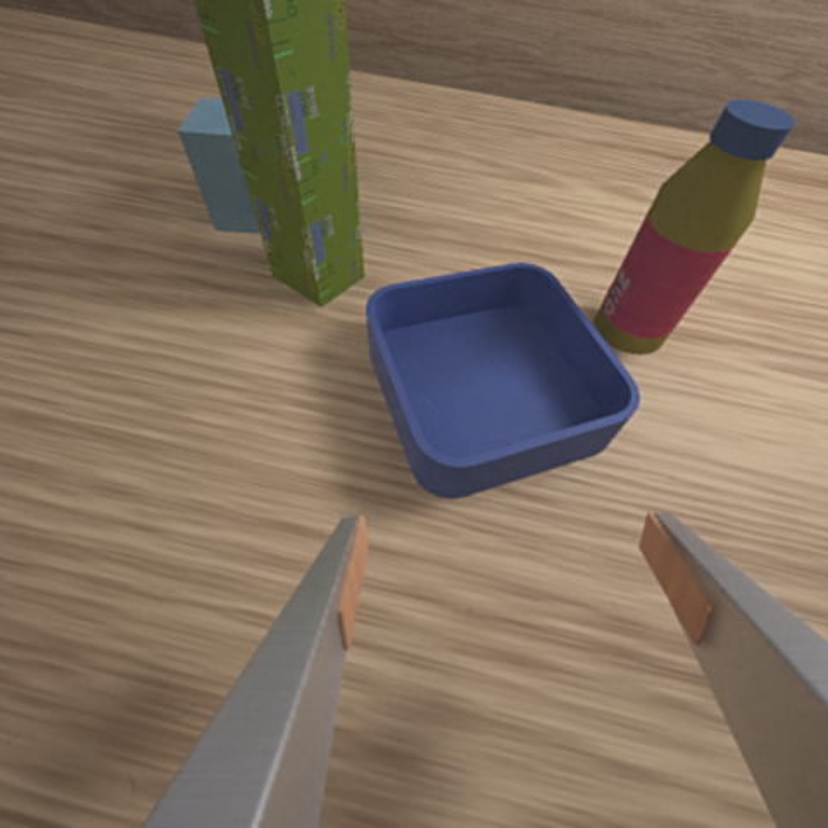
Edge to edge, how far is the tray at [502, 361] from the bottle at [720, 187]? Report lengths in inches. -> 1.3in
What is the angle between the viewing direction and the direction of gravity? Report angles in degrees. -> 34 deg
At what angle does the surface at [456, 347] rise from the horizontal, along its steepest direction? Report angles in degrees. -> 0 deg
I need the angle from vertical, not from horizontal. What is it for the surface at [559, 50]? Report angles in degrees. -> 0 deg
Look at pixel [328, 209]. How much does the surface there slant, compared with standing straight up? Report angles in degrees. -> 0 deg
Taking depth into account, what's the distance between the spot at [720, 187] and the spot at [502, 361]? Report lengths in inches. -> 5.4in
